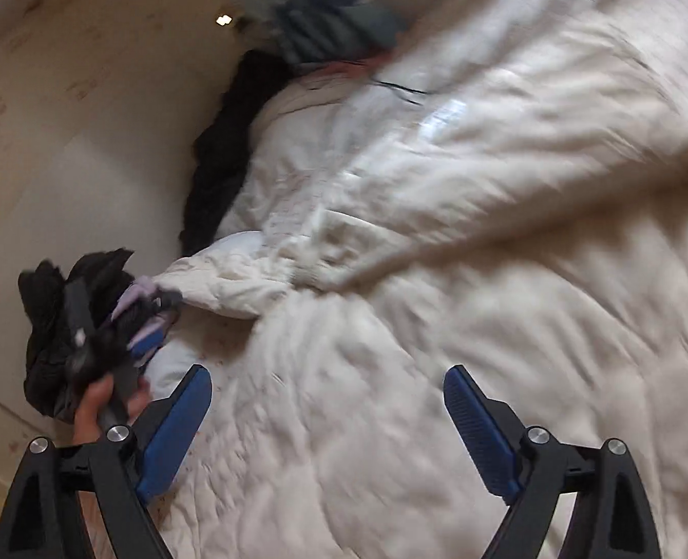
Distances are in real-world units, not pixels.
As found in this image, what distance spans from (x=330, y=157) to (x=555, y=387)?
22.89 inches

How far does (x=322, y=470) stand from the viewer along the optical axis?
18.7 cm

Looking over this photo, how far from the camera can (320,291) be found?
0.337 m

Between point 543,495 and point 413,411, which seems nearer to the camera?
point 543,495

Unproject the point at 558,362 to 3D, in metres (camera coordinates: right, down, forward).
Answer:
(0.112, 0.042, 0.132)

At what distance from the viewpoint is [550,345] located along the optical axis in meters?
0.139

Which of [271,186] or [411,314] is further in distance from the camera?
[271,186]

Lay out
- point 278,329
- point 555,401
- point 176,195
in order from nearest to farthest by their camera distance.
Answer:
point 555,401 < point 278,329 < point 176,195

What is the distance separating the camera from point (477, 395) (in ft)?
0.309

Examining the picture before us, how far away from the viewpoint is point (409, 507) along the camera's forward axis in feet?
0.447

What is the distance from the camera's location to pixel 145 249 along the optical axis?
2.660 ft

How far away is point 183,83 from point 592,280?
135.2 centimetres

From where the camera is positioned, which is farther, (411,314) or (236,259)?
(236,259)

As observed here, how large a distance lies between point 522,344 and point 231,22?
3.745 feet

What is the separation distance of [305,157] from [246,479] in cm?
61.1

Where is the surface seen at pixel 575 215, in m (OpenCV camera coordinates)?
(0.144, -0.039, 0.154)

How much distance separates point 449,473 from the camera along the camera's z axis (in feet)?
0.465

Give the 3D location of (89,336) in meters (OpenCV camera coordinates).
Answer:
(-0.283, 0.063, 0.265)

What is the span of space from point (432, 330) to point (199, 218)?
2.333 ft

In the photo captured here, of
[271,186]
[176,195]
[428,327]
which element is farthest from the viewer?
[176,195]

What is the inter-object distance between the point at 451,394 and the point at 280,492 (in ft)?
0.542

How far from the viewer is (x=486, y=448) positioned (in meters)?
0.079

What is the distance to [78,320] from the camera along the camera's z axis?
0.874ft
